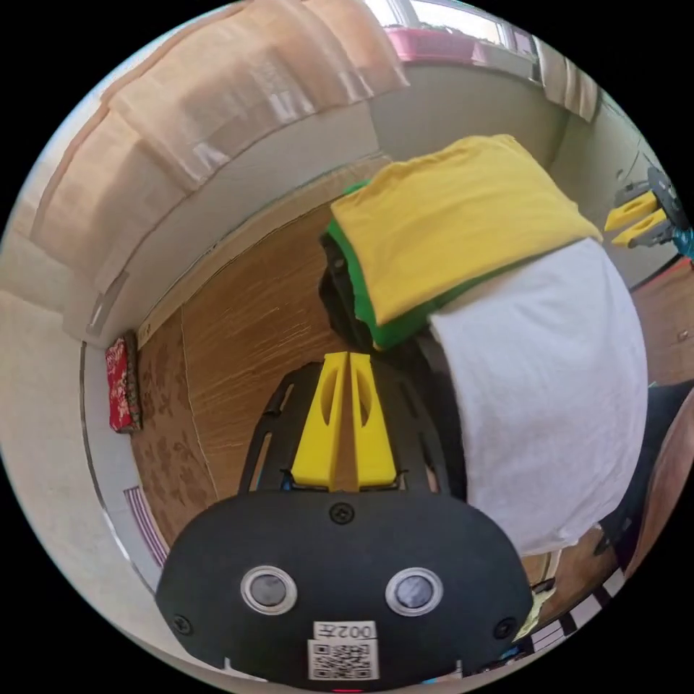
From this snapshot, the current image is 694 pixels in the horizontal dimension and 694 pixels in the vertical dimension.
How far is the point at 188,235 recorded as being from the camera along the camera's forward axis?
522 millimetres

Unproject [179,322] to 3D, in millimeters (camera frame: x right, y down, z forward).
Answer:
(-796, -140, 742)

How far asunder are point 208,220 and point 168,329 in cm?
59.9

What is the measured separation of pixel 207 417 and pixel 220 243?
0.647 meters

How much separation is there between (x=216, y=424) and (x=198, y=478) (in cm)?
28.5

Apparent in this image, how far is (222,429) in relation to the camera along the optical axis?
0.576 metres

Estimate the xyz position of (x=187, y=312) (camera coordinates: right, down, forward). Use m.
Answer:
(-0.733, -0.177, 0.731)

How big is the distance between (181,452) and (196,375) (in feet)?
1.167

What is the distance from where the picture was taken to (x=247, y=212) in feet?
1.830

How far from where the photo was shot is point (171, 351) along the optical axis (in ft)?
2.380

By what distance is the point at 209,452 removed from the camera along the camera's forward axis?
1.898ft

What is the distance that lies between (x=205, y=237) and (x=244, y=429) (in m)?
0.692

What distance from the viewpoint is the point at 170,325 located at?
0.770 metres

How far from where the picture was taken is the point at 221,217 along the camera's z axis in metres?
0.527

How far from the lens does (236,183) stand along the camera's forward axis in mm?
441

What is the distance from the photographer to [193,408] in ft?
2.060

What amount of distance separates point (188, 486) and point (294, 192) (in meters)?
1.220

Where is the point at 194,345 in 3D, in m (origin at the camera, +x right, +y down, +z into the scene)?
(-0.626, -0.026, 0.677)
